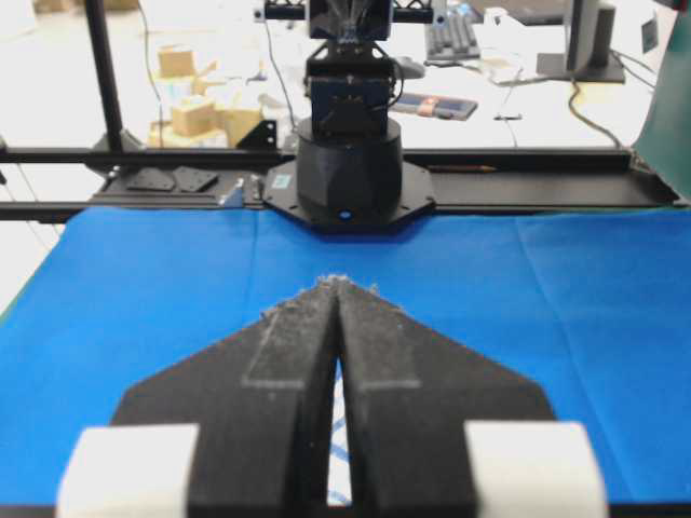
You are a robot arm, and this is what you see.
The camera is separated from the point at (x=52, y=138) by 1154 mm.
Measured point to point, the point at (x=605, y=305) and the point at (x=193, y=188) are 504 mm apart.
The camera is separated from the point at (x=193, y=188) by 878 mm.
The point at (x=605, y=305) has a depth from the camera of 651 mm.
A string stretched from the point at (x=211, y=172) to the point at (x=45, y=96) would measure 618 mm.
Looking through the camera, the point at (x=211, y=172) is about 920 mm away.
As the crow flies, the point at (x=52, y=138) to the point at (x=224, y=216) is 511 mm.
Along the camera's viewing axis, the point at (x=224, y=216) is 806 mm out.
